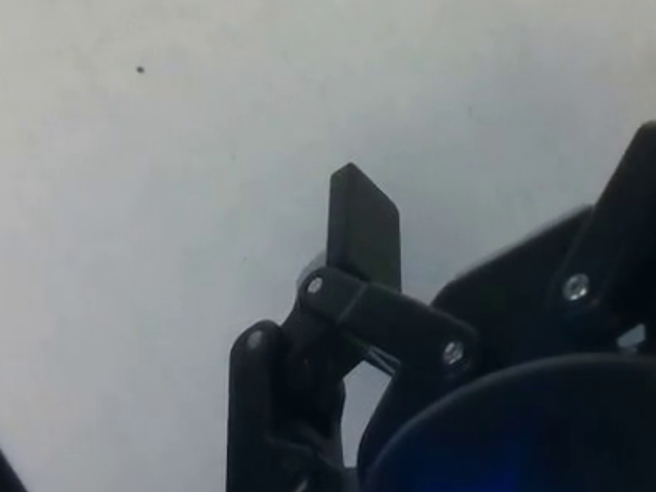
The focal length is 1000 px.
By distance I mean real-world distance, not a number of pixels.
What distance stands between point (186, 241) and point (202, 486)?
0.126 metres

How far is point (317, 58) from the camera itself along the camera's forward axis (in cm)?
37.5

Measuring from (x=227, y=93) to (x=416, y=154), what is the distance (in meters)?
0.077

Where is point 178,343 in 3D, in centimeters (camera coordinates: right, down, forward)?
(-6.6, 4.3, 44.7)

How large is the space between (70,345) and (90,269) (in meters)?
0.042

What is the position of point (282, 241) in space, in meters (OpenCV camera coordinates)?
(-0.019, -0.002, 0.411)

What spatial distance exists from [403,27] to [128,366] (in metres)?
0.202

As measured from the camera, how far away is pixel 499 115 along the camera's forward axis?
36.5 centimetres

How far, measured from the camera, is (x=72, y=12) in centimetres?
39.4

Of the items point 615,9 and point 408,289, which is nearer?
point 615,9

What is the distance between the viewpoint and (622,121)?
354 mm

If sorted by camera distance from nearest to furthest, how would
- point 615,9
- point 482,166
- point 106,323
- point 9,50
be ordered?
1. point 615,9
2. point 482,166
3. point 9,50
4. point 106,323

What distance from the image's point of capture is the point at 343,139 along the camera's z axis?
0.386 metres

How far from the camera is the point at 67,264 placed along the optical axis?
1.459ft

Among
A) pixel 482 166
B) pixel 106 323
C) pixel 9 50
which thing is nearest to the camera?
pixel 482 166

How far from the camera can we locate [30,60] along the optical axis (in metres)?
0.408

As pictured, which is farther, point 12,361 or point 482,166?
point 12,361

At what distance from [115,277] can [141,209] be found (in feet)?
0.121

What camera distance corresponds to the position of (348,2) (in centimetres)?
36.3

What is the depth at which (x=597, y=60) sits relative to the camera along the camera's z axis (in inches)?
13.69

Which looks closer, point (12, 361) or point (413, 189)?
point (413, 189)

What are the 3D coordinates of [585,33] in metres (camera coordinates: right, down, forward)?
(0.089, -0.074, 0.345)
